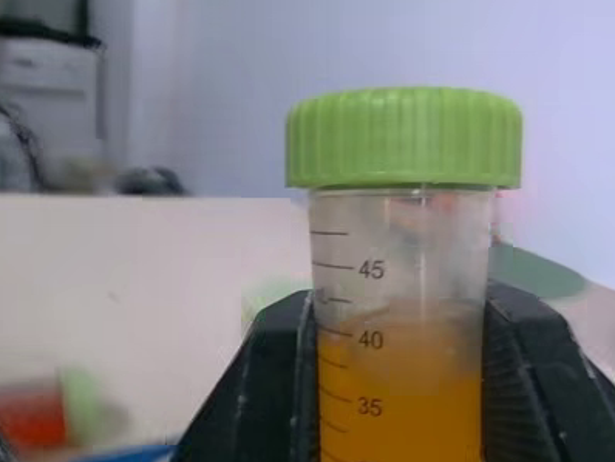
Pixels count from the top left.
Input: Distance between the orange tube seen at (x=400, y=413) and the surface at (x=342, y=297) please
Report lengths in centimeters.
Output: About 1.8 cm.
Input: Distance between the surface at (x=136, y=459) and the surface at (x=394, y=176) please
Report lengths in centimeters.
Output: About 16.8 cm.
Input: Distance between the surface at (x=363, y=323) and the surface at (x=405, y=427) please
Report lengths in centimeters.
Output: About 1.5 cm.
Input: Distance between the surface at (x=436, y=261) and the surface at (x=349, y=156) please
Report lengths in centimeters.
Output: About 1.7 cm.
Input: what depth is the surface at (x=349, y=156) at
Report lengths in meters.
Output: About 0.076 m.
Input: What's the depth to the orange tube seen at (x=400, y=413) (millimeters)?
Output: About 81 mm.
